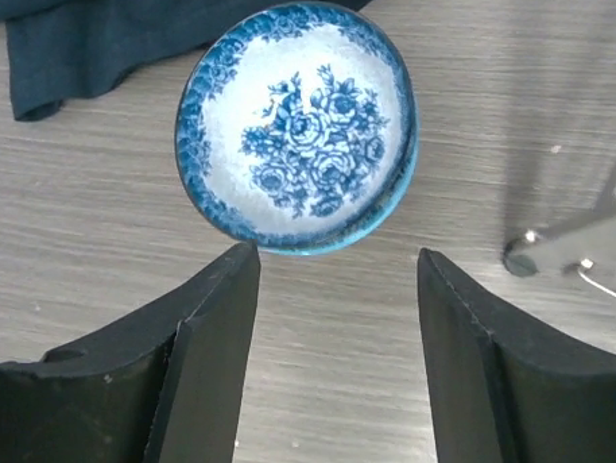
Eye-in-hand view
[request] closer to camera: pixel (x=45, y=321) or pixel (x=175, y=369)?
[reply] Pixel (x=175, y=369).
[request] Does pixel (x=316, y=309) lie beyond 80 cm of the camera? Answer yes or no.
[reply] No.
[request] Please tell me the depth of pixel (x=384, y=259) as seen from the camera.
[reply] 32.8 cm.
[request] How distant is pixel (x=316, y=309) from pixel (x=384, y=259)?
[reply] 5.3 cm.
